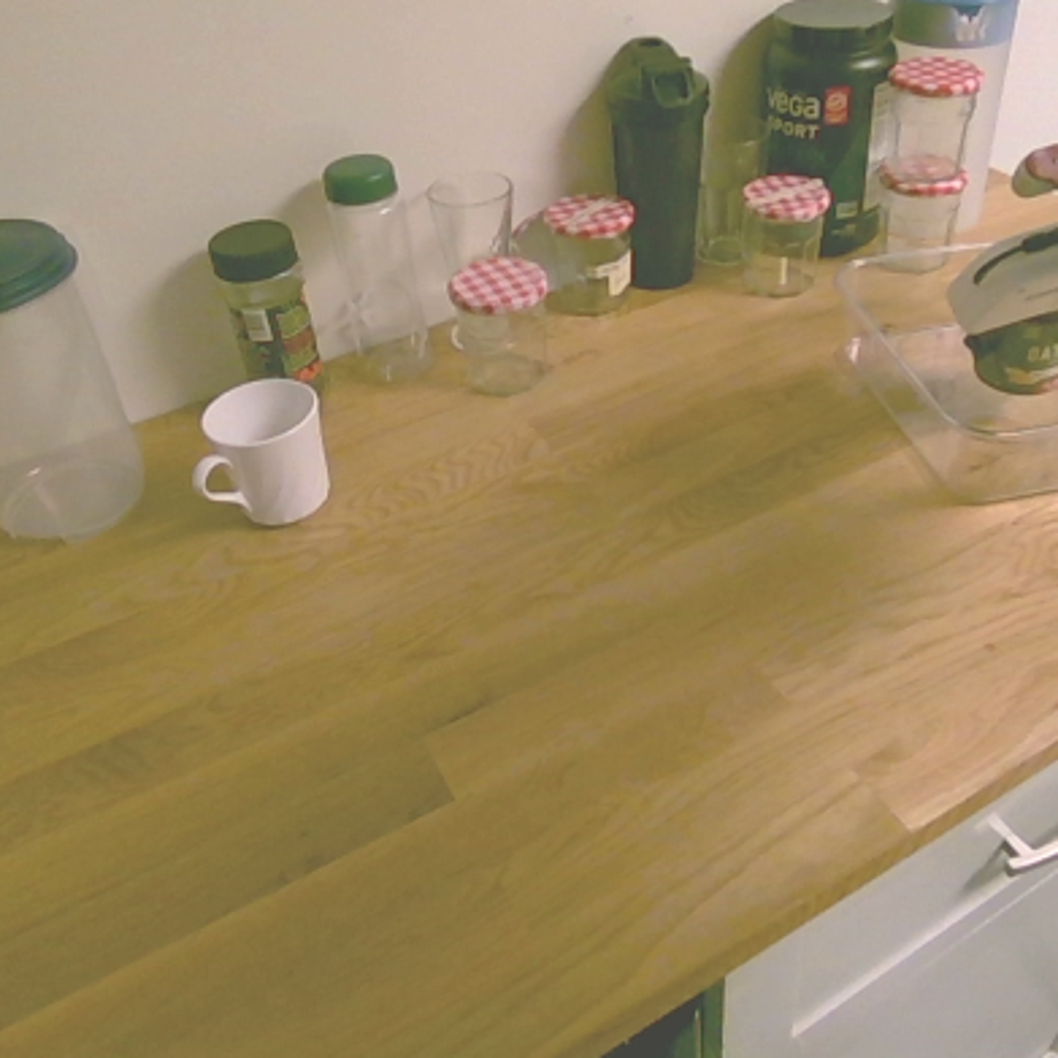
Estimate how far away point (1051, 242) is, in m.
0.637
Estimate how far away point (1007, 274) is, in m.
0.651
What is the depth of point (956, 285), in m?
0.694
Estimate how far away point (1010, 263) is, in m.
0.648
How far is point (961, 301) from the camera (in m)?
0.692
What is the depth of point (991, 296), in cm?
66.3
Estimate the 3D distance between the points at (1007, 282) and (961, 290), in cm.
4.0
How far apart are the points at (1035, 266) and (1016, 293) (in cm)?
2.0
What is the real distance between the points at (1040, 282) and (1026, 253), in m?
0.029
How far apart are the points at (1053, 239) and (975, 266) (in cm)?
5.0
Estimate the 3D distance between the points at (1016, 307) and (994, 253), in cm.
4.7
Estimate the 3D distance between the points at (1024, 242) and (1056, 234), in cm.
2.1
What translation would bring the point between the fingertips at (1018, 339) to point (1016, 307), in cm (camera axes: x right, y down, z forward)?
-5.9, -0.9, -13.7
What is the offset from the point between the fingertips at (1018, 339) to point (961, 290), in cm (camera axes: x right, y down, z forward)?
-9.2, -2.0, -13.3
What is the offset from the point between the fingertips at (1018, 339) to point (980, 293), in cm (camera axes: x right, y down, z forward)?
-8.7, -1.6, -15.0
